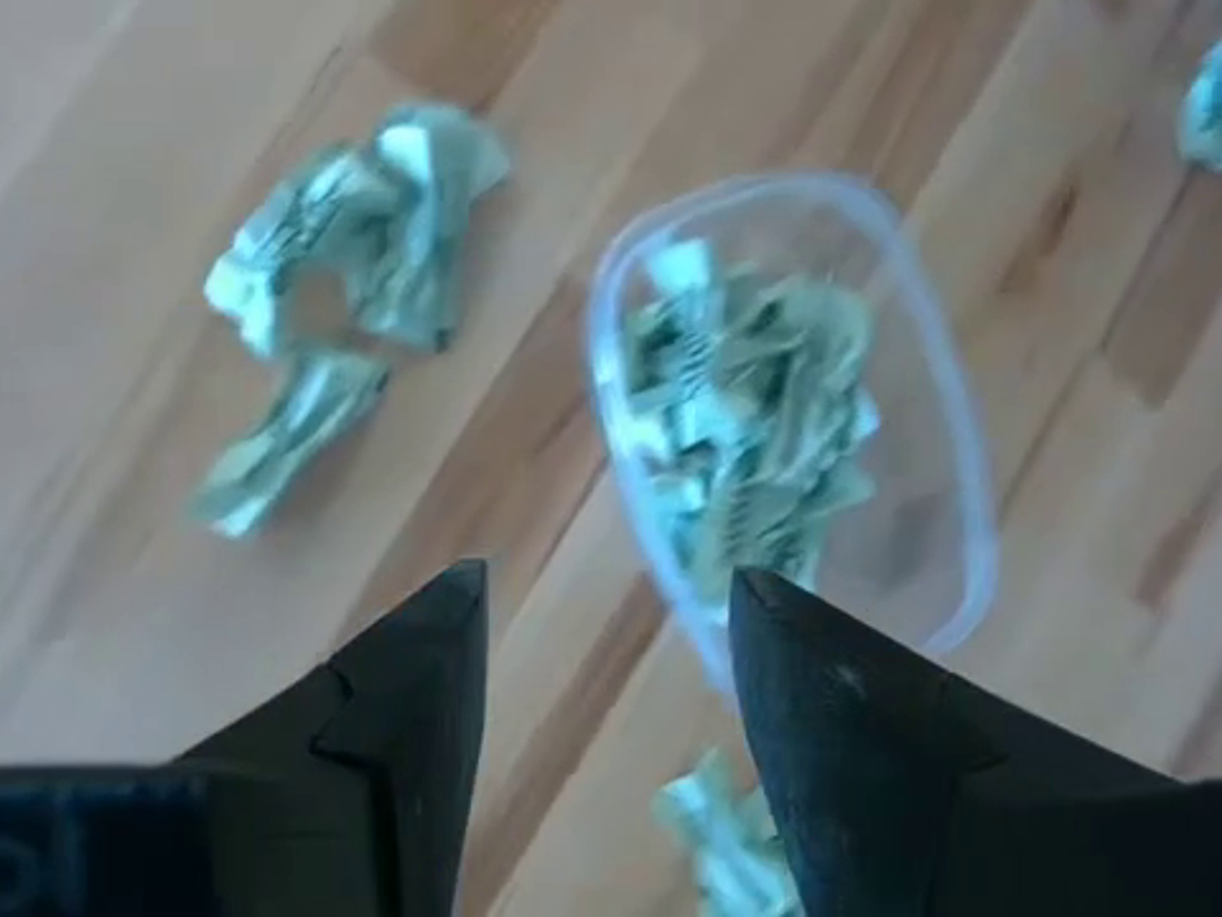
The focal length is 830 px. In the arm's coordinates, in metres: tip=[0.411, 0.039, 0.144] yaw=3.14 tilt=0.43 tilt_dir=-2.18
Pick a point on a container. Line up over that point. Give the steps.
Container: pixel (765, 421)
Going straight down, the gripper lands at: (461, 532)
Gap right in the image ~ 0.080 m
Gap up in the image ~ 0.032 m
Image right, in the arm's axes = (cos(yaw), sin(yaw)) = (cos(3.14), sin(3.14)) = (-1.000, 0.002)
Image up, in the arm's axes = (-sin(yaw), cos(yaw)) = (-0.002, -1.000)
Move = gap right * image right + gap up * image up = 0.080 * (-1.000, 0.002) + 0.032 * (-0.002, -1.000) = (-0.080, -0.032) m
Target = tip + move = (0.411, 0.039) + (-0.080, -0.032) = (0.331, 0.007) m
Length of the move = sqrt((-0.080)**2 + (-0.032)**2) = 0.086 m
Already lined up (within 0.02 m)? 0.086 >= 0.02, so no
